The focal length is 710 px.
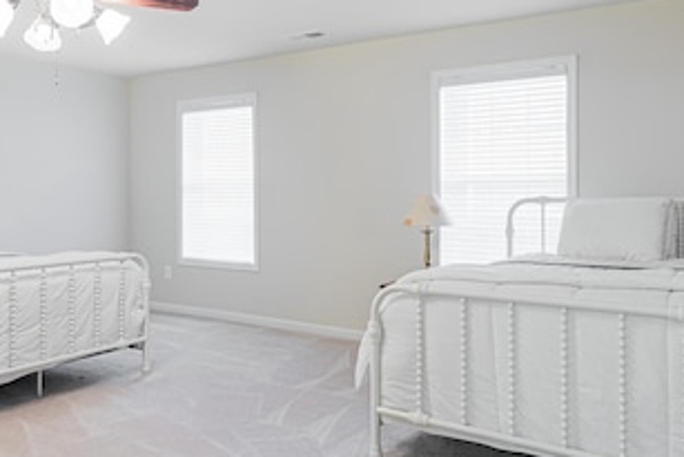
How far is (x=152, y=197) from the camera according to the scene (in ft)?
22.4

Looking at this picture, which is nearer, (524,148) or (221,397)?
(221,397)

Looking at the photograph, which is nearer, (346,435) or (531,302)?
(531,302)

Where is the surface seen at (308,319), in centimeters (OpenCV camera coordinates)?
(-30, 76, 597)

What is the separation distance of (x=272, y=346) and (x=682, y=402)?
10.9 ft

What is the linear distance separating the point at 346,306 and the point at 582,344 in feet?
10.2

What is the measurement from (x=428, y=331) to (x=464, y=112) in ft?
8.07

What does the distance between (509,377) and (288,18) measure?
9.56ft

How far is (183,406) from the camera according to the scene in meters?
3.88

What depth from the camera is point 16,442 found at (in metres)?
3.26

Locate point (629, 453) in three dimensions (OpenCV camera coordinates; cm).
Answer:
(101, 80, 269)

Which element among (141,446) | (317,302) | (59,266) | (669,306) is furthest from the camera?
(317,302)

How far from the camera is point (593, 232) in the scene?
4.22 m

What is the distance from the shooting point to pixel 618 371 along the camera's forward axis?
2.70 meters

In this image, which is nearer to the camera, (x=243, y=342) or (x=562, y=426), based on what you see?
(x=562, y=426)

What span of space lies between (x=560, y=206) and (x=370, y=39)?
190cm

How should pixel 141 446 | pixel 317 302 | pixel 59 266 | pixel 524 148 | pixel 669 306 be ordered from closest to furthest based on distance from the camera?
pixel 669 306
pixel 141 446
pixel 59 266
pixel 524 148
pixel 317 302

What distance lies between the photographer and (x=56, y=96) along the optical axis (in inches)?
241

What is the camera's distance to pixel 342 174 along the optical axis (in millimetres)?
5722

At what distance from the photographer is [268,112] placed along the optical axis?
6.06 meters

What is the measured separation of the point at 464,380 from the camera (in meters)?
3.01

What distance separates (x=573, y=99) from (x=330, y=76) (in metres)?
1.91

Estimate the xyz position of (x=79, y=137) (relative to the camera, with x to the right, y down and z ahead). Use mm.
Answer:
(-2467, -856, 6364)
